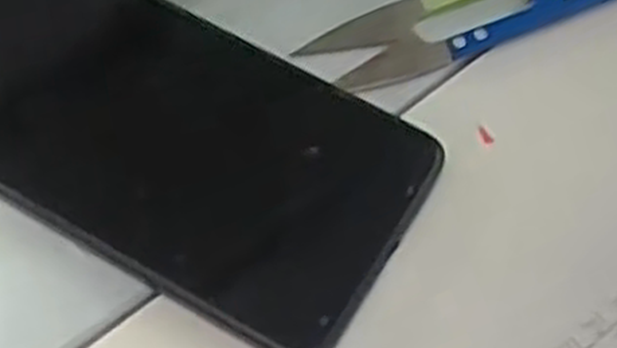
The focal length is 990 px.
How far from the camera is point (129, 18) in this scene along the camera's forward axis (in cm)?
30.3

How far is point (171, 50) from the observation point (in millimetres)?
296

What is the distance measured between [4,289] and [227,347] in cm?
6.6

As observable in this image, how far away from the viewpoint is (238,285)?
259 millimetres

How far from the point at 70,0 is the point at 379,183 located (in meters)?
0.112

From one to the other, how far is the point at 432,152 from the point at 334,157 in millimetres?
28

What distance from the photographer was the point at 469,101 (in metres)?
0.296

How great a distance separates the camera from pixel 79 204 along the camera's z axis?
27.3 centimetres

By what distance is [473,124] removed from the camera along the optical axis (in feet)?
0.965

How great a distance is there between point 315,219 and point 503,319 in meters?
0.057

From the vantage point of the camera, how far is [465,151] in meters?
0.291

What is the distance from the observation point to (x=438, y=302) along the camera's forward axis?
268 millimetres

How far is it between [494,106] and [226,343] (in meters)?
0.105

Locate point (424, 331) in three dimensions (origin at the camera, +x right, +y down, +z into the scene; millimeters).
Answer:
(31, 42, 264)

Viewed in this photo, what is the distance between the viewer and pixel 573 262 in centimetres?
27.7

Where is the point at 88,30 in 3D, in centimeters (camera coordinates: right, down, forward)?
(-6.6, -4.3, 30.0)

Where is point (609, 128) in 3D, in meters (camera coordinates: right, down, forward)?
(0.091, -0.013, 0.305)
